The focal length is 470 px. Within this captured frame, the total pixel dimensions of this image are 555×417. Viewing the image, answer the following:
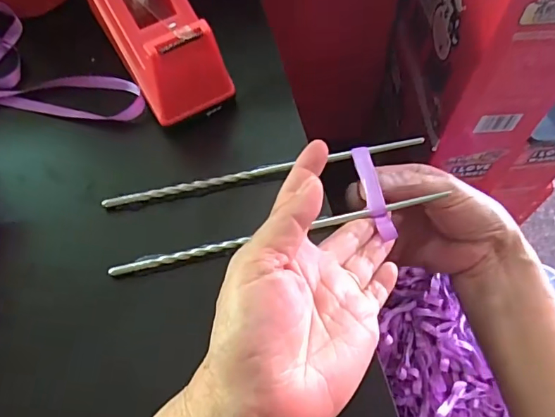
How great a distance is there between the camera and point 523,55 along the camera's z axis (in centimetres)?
41.7

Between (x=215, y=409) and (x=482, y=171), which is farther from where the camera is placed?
(x=482, y=171)

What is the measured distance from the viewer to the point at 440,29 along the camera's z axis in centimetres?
50.0

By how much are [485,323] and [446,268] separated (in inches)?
1.85

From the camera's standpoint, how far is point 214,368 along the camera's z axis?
0.20 metres

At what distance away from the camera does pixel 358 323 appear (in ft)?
0.77

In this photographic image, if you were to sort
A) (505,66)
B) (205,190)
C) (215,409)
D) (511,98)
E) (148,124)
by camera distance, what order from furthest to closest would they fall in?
(511,98)
(505,66)
(148,124)
(205,190)
(215,409)

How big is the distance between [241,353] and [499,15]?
0.35m

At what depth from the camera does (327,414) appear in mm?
206

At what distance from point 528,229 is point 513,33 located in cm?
88.6

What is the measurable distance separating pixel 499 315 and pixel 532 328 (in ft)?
0.07

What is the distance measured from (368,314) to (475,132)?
13.82 inches

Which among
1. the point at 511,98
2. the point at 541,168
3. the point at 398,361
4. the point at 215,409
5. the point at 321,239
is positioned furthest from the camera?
the point at 541,168

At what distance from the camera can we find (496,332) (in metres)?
0.33

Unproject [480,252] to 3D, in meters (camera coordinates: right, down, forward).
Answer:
(0.145, 0.032, 0.337)

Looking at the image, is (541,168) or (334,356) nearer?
(334,356)

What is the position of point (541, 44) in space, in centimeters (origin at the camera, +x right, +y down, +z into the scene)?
(22.8, -14.2, 40.7)

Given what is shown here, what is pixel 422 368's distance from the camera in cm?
59.4

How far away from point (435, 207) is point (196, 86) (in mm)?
186

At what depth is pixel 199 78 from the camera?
32.6 centimetres

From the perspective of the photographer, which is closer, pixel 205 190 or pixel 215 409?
pixel 215 409

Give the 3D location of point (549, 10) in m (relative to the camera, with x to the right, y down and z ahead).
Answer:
(0.216, -0.157, 0.374)

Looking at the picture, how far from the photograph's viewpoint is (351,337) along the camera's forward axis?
0.748 ft
